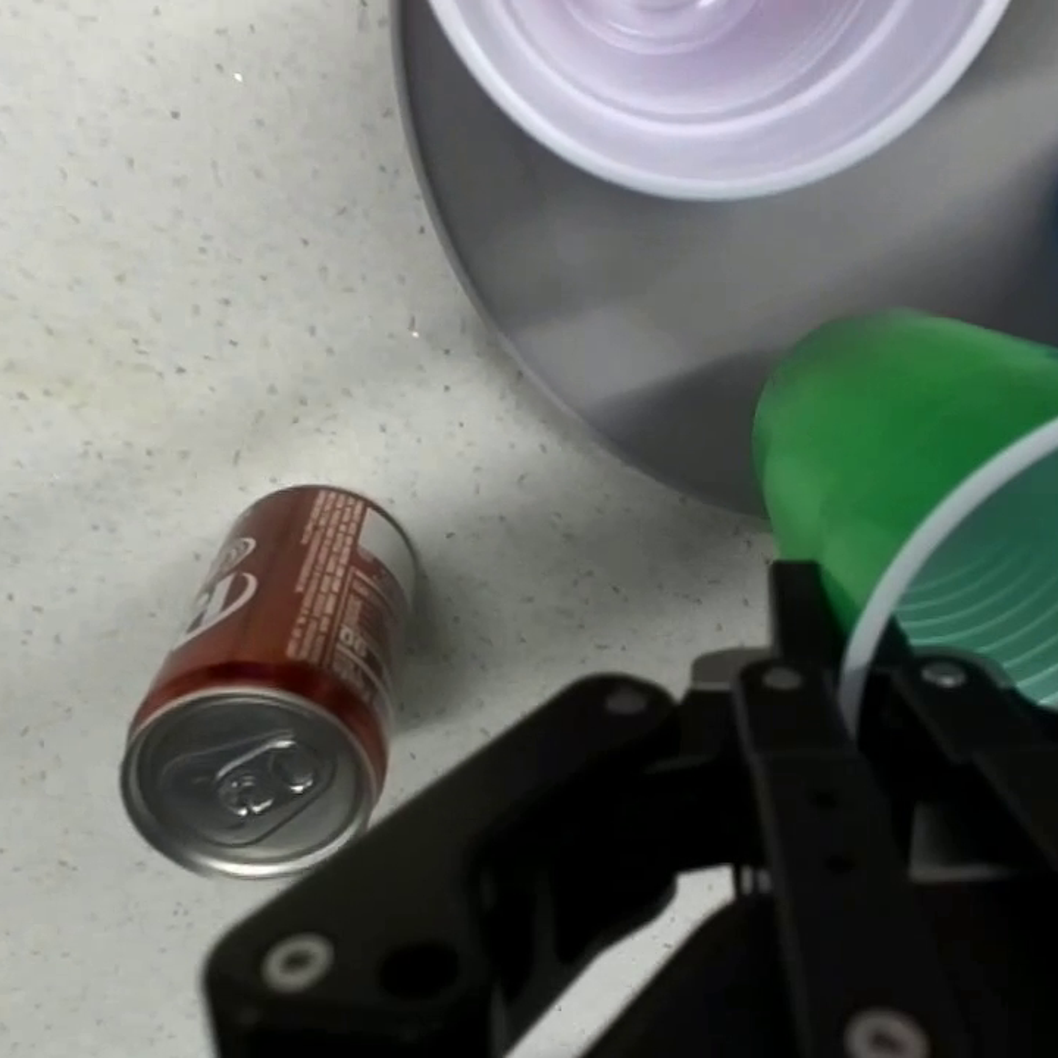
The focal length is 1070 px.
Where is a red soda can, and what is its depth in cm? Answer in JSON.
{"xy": [252, 781], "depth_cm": 23.4}
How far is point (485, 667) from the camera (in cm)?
34.9
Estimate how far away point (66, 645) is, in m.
0.333
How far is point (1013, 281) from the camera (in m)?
0.303
